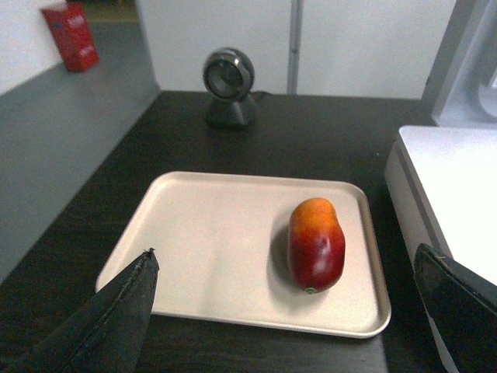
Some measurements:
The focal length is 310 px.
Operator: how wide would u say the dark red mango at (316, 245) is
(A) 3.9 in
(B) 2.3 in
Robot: (B) 2.3 in
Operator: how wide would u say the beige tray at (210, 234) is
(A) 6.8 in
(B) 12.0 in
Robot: (B) 12.0 in
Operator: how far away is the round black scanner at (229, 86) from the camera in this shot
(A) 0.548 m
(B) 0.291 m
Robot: (A) 0.548 m
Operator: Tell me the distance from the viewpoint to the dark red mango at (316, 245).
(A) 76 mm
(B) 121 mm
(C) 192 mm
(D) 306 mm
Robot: (D) 306 mm
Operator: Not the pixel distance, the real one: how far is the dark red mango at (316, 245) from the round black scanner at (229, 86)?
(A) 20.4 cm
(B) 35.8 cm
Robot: (B) 35.8 cm
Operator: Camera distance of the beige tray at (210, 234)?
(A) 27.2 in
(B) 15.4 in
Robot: (B) 15.4 in
